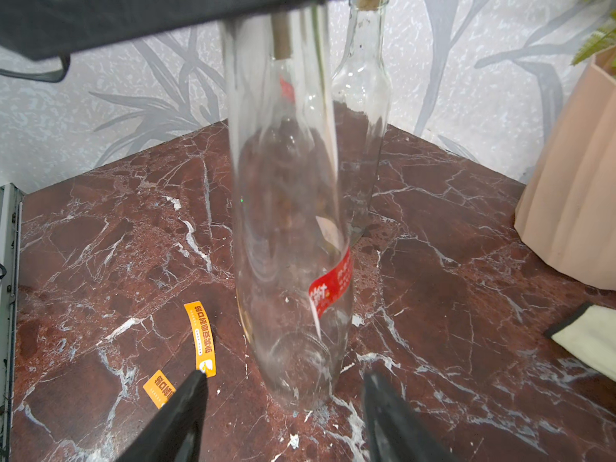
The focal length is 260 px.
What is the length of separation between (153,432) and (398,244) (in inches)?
13.79

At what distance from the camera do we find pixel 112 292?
31.7cm

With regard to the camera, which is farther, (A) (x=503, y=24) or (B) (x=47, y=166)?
(B) (x=47, y=166)

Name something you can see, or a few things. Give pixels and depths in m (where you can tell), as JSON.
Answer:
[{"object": "bottle", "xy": [282, 239]}, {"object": "worktop", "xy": [442, 223], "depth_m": 0.396}]

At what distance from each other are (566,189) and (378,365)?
257 millimetres

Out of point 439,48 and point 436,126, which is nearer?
point 439,48

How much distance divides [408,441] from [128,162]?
0.634m

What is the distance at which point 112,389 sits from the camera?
0.246 m

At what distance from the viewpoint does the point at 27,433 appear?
220 mm

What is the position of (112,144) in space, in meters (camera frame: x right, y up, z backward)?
(-0.451, 0.186, -0.559)

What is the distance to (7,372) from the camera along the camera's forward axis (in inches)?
10.14

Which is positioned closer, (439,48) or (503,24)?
(503,24)

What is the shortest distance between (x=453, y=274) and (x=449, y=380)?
0.399 ft

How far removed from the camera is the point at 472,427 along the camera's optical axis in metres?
0.238

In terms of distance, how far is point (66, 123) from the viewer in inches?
19.21

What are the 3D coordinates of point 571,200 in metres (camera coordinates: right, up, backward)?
(0.267, 0.029, -0.292)

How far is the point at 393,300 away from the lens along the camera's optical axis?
0.315 meters

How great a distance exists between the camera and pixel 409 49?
52.1 centimetres
